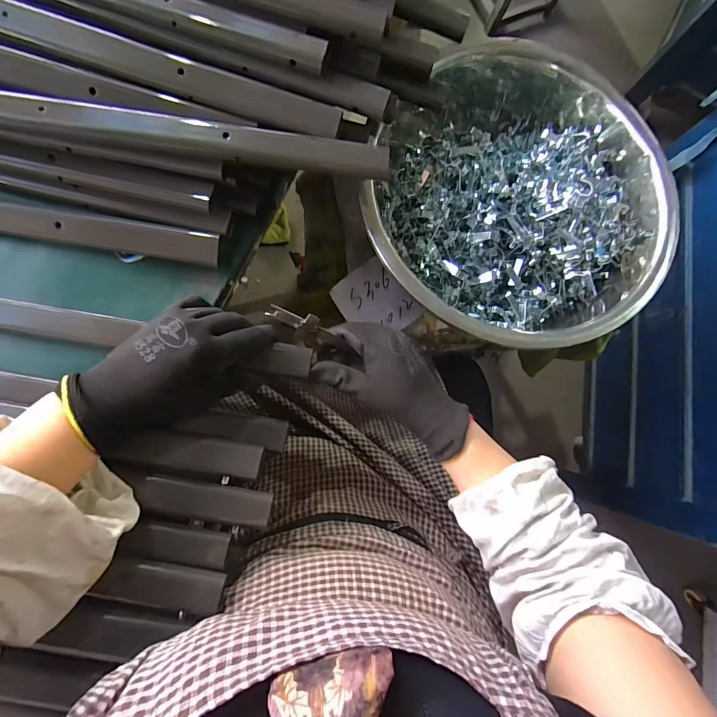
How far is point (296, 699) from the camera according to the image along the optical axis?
16.1 centimetres

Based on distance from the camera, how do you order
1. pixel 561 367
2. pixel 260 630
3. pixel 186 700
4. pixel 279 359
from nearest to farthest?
pixel 186 700 → pixel 260 630 → pixel 279 359 → pixel 561 367

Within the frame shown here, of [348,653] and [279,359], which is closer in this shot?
[348,653]

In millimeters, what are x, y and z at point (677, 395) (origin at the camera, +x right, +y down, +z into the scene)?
(632, 72, 747)

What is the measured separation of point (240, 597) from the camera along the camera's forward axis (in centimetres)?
29.2

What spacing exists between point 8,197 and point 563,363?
4.167 feet

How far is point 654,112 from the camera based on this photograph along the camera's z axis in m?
1.419

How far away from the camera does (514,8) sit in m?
1.310

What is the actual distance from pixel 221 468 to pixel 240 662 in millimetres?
147

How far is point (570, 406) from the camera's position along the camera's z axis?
1.157 m

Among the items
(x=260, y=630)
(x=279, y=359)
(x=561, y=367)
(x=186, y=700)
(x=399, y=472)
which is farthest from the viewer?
(x=561, y=367)

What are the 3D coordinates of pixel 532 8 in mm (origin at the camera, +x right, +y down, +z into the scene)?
(605, -1216, 1312)

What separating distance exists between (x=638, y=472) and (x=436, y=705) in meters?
0.870

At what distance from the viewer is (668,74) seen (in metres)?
1.128

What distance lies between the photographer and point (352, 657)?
173mm

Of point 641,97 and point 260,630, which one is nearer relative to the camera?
point 260,630

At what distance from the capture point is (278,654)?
7.38 inches

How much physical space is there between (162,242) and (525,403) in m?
1.159

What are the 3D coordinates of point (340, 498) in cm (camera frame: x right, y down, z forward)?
(-2.0, 15.2, 40.9)

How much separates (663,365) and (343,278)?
73.2 cm

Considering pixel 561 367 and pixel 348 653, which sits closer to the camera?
pixel 348 653

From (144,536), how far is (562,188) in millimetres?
527

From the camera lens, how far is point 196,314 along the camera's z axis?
1.004 ft
